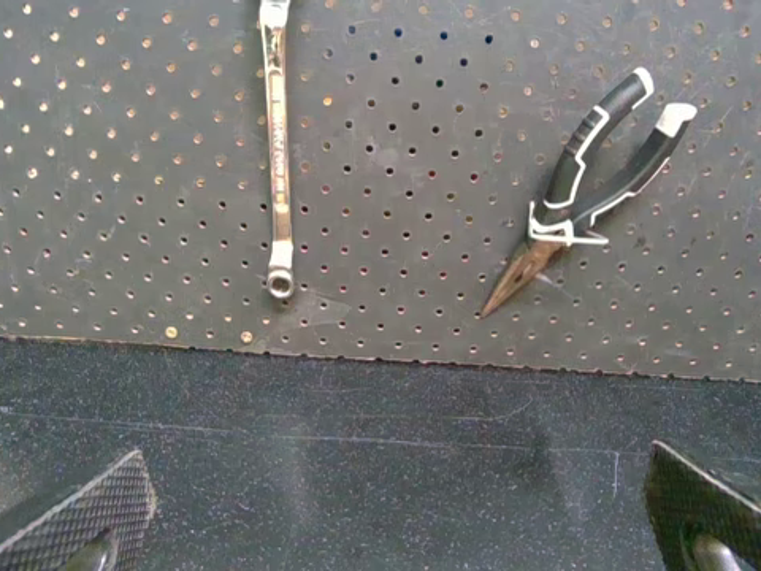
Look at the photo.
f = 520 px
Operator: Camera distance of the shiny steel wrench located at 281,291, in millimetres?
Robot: 337 mm
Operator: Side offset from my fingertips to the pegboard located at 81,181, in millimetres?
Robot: Left by 204 mm
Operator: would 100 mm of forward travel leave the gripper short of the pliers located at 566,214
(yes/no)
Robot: Yes
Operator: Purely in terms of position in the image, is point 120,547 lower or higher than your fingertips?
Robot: Lower
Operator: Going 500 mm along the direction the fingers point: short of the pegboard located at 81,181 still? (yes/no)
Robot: No
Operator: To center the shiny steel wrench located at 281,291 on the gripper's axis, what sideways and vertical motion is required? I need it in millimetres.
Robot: Left by 83 mm, down by 79 mm
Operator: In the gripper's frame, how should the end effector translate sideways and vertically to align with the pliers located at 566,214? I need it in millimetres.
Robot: Right by 93 mm, down by 24 mm
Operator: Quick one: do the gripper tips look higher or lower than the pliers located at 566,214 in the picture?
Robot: Lower
